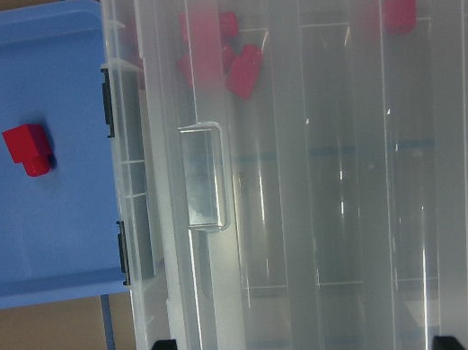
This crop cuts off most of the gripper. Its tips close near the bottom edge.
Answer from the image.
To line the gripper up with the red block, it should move 288 mm left and 78 mm up.
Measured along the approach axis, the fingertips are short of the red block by 314 mm.
